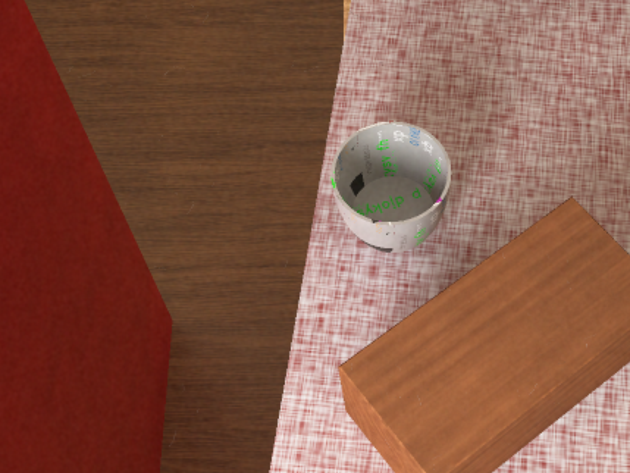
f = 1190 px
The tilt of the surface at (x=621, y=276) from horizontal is 0°.
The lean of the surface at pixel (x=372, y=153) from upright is 9°.
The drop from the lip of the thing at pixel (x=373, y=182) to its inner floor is 0.042 m.
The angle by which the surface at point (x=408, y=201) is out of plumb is 90°.
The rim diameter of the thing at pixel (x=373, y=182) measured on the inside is 0.057 m.
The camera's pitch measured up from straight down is 28°.
